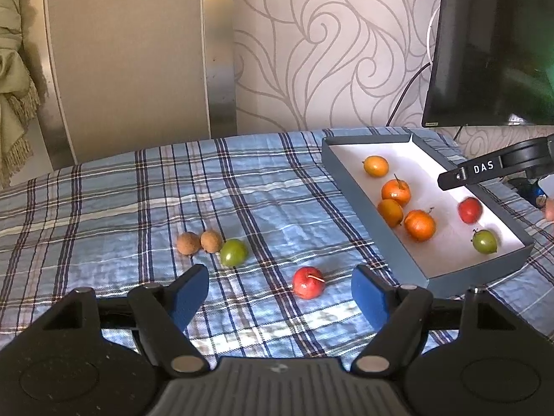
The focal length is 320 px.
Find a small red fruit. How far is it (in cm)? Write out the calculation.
Pixel: (308, 279)
Edges: (292, 283), (325, 283)
Size in the image = 325 − 292 = 33 px
Actual size ≈ 2.9 cm
Distance from the camera = focal length × actual size / size in the image = 320 × 2.9 / 33 = 28.1 cm
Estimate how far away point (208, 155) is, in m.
0.46
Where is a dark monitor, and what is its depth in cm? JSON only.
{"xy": [504, 23], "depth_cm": 58.7}
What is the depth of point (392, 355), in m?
0.06
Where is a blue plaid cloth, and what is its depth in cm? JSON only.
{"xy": [103, 224], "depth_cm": 35.5}
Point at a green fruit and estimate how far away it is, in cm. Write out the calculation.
Pixel: (233, 251)
Edges: (220, 252), (248, 252)
Size in the image = 248 − 220 = 28 px
Actual size ≈ 2.8 cm
Distance from the camera = focal length × actual size / size in the image = 320 × 2.8 / 28 = 32.0 cm
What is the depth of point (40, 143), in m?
0.47
